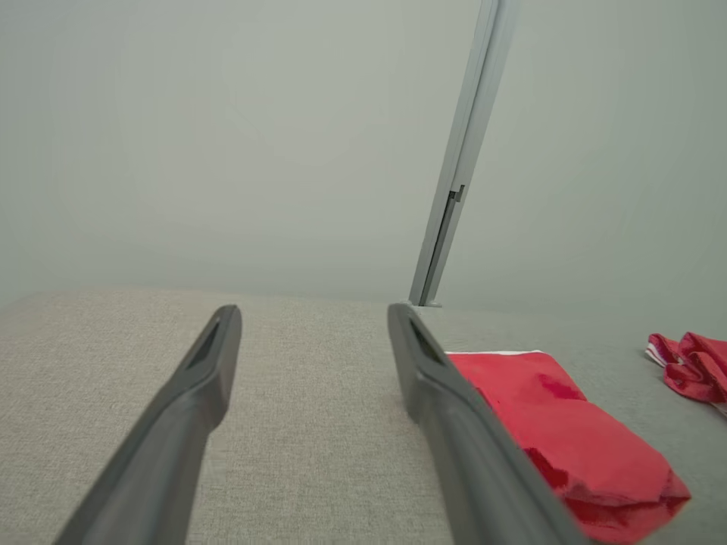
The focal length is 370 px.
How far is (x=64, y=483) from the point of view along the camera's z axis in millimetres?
204

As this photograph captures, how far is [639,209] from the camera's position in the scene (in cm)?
87.1

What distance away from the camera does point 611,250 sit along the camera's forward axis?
904 mm

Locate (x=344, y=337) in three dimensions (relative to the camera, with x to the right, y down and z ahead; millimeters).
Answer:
(-22, 74, 415)

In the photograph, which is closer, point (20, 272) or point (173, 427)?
point (173, 427)

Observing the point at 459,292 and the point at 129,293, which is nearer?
the point at 129,293

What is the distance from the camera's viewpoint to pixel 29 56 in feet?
1.786

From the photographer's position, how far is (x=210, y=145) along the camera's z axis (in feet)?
2.158

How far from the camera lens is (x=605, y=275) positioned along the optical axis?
93.1 cm

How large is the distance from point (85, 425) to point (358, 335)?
270 mm

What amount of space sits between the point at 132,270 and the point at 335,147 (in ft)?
1.586

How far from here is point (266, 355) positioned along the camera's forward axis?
35.6 cm

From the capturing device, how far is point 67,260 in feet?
2.247

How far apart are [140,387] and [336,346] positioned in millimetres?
191

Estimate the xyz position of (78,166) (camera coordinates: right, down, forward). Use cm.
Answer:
(-52.1, -19.7, 62.5)

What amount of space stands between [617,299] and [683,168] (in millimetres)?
318

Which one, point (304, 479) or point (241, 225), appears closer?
point (304, 479)

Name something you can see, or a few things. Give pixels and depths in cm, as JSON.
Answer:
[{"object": "garment", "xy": [564, 431], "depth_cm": 25.7}]
